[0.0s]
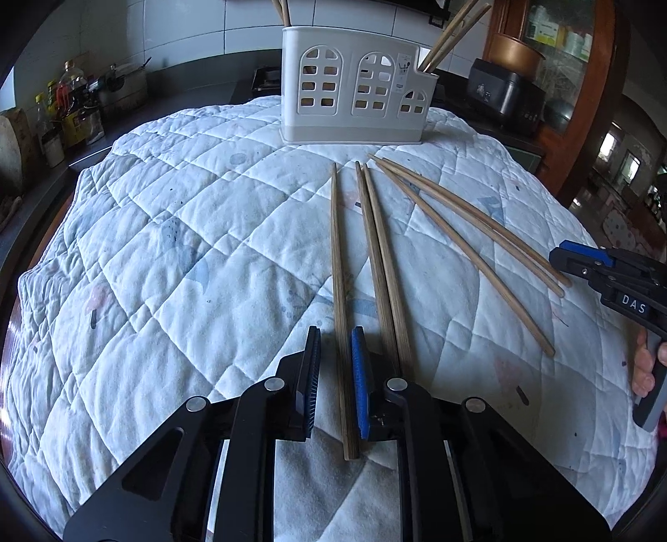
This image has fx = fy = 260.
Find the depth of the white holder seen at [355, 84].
9.1 in.
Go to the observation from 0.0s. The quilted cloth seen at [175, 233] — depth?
6.5 in.
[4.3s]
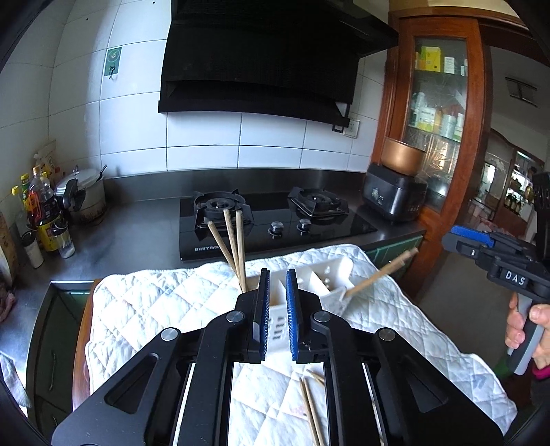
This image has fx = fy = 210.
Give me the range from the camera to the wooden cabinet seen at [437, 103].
31.0 in.
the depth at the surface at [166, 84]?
23.8 in.
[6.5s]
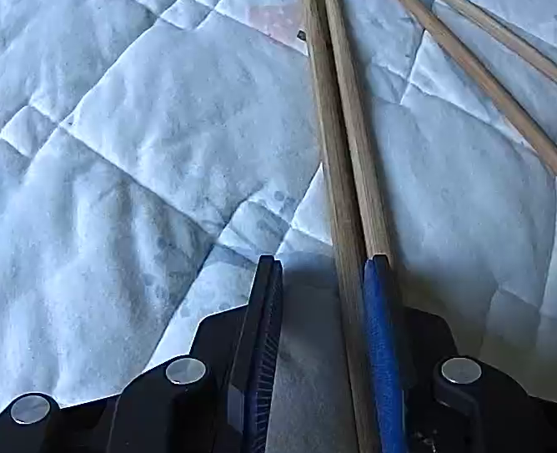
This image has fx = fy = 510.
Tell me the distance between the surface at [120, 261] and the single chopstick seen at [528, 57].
7.2 in.
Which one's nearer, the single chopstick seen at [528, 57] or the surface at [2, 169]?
The surface at [2, 169].
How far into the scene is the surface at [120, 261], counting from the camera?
5.2 in.
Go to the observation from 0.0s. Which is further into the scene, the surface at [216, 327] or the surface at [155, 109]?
The surface at [155, 109].
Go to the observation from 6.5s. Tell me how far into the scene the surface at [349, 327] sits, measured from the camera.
5.1 in.
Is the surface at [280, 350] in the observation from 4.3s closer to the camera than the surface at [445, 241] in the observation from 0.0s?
No.
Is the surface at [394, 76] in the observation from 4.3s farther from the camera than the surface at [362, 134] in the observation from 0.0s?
Yes.
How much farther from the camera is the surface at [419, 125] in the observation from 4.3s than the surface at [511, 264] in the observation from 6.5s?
30.8 in.
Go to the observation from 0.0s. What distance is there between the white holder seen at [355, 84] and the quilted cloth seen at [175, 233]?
9.3 in.
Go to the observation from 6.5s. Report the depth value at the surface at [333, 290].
5.4 in.
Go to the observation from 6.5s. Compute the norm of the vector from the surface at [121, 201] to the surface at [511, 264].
4.6 in.
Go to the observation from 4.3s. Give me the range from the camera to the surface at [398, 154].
32.5 in.
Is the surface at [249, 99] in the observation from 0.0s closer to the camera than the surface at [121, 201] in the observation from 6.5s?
No.
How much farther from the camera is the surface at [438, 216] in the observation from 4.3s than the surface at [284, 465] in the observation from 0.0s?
31.0 in.
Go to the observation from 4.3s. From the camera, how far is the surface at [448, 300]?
49.1 in.
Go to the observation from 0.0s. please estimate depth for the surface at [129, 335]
4.4 in.
